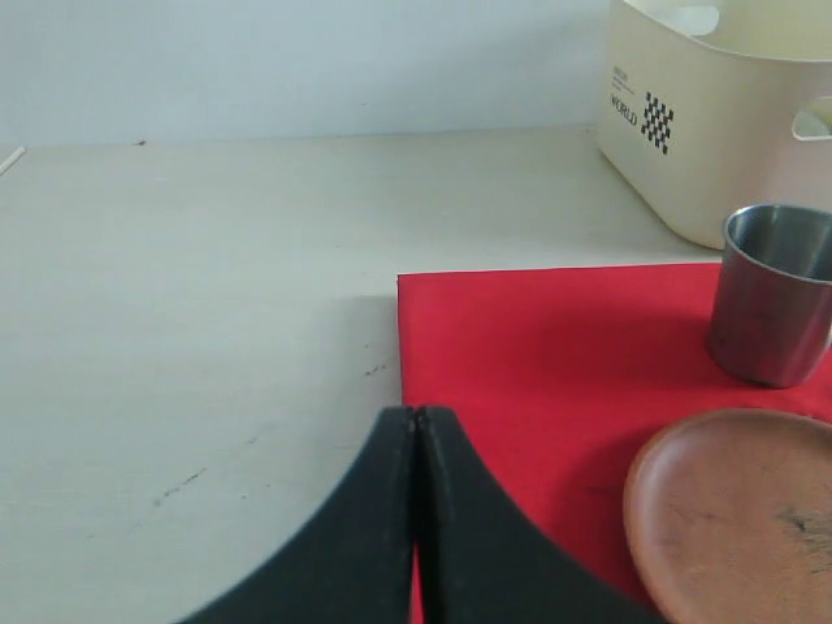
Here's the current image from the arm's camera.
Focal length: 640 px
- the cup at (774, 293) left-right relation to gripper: right
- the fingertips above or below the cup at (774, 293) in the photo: below
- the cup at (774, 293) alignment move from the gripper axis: 174 millimeters right, then 43 millimeters down
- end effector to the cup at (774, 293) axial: 192 millimeters
